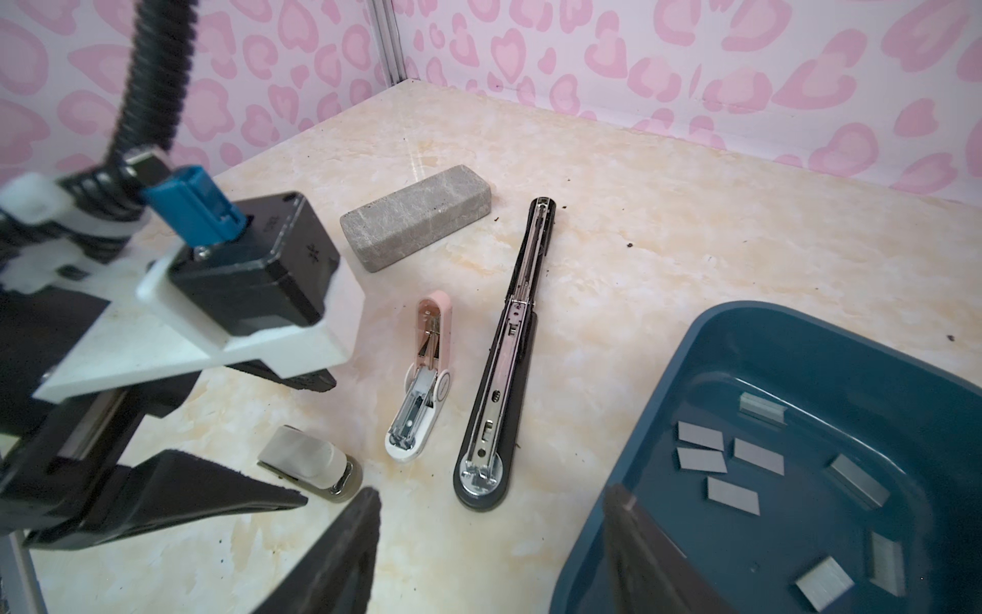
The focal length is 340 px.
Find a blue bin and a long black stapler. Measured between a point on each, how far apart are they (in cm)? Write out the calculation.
Blue bin: pixel (743, 319), depth ≈ 22.2 cm
Long black stapler: pixel (496, 383), depth ≈ 24.1 cm
Difference across the image ≈ 16.5 cm
Depth difference = 24.1 − 22.2 = 1.9 cm
Total distance = √(difference across the image² + depth difference²) = √(16.5² + 1.9²) = 16.6 cm
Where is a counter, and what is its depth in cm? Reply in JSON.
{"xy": [665, 239], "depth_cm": 36.0}
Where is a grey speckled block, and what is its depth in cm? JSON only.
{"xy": [414, 224], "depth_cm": 35.4}
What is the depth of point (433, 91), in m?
0.67
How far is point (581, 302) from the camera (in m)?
0.32
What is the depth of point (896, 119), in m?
0.38
